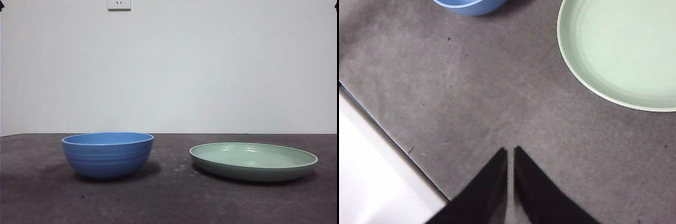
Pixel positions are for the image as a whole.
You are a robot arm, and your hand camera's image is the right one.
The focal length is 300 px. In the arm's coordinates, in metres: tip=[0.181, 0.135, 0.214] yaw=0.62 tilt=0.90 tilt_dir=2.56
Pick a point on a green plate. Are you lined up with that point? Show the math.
Green plate: pixel (644, 19)
Going straight down, the gripper lands at: (593, 200)
Error right in the picture ≈ 0.075 m
Error up in the picture ≈ 0.182 m
Picture right, in the arm's axes = (cos(yaw), sin(yaw)) = (cos(0.62), sin(0.62)) = (0.814, 0.581)
Picture up, in the arm's axes = (-sin(yaw), cos(yaw)) = (-0.581, 0.814)
Move = error right × picture right + error up × picture up = 0.075 × (0.814, 0.581) + 0.182 × (-0.581, 0.814) = (-0.045, 0.192) m
New position = tip + move = (0.181, 0.135) + (-0.045, 0.192) = (0.136, 0.327) m
Length of the move = √((-0.045)² + 0.192²) = 0.197 m
Lined up (within 0.02 m)? 0.197 ≥ 0.02, so no
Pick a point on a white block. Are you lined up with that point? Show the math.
White block: pixel (351, 173)
Going straight down, the gripper lands at: (593, 200)
Error right in the picture ≈ -0.312 m
Error up in the picture ≈ 0.040 m
Picture right, in the arm's axes = (cos(yaw), sin(yaw)) = (cos(0.62), sin(0.62)) = (0.814, 0.581)
Picture up, in the arm's axes = (-sin(yaw), cos(yaw)) = (-0.581, 0.814)
Move = error right × picture right + error up × picture up = -0.312 × (0.814, 0.581) + 0.040 × (-0.581, 0.814) = (-0.277, -0.149) m
New position = tip + move = (0.181, 0.135) + (-0.277, -0.149) = (-0.096, -0.014) m
Length of the move = √((-0.277)² + (-0.149)²) = 0.315 m
Lined up (within 0.02 m)? 0.315 ≥ 0.02, so no
